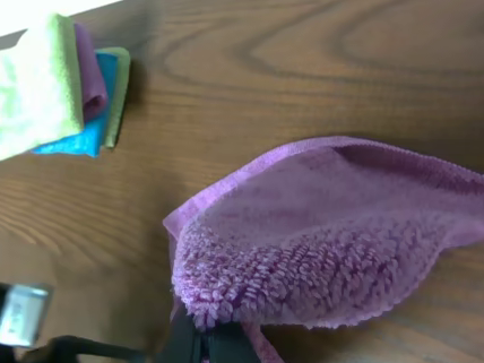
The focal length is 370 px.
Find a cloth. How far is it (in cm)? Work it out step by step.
Position in the image: (34, 98)
Endpoints: (28, 30), (34, 146)
Size in pixels = √((34 − 28)² + (146 − 30)²) = 116 px
True size ≈ 12.9 cm
Depth = focal length × true size ÷ size in pixels = 370 × 12.9 ÷ 116 = 41.1 cm
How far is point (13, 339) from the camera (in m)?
0.253
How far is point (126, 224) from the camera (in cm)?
40.5
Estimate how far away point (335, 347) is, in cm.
26.1
